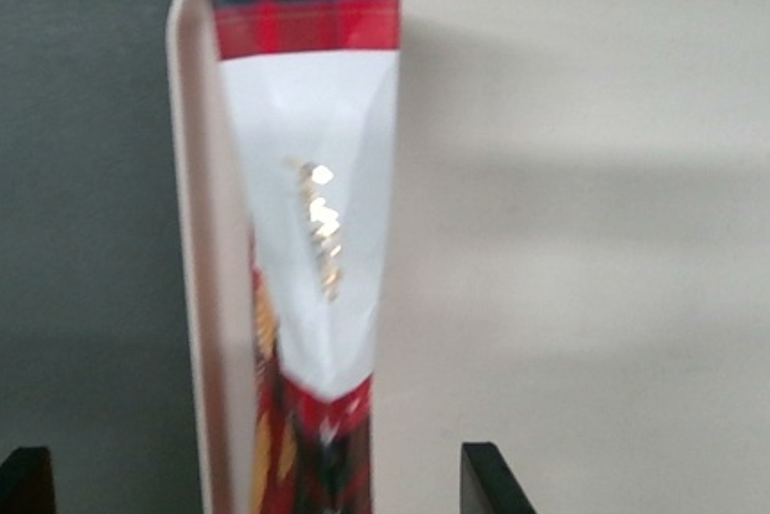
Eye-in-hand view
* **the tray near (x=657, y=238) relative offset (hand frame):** Right by 14 centimeters, then up by 3 centimeters, then forward by 10 centimeters.
